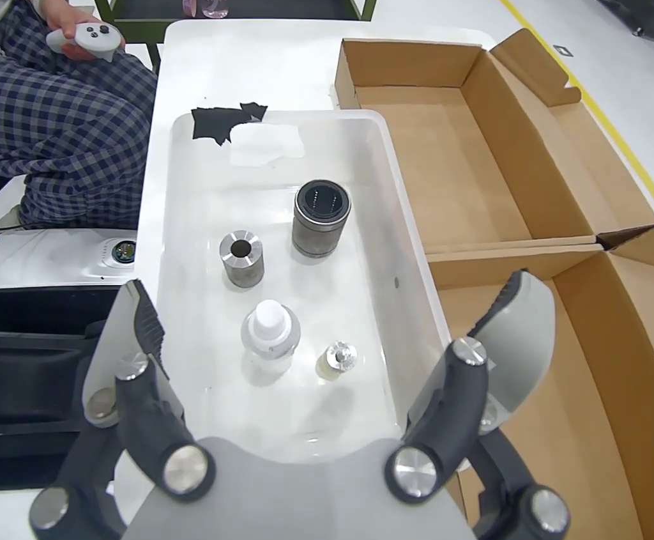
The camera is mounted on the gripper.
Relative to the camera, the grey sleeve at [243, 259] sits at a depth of 0.265 meters.
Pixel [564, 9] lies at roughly 2.324 meters from the camera.
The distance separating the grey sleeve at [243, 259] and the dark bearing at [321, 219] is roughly 0.077 meters.
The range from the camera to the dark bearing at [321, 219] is 0.270 meters.
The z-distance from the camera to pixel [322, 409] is 0.275 meters.
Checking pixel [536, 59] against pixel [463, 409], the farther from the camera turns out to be pixel [536, 59].
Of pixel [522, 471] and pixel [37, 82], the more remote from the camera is pixel [37, 82].
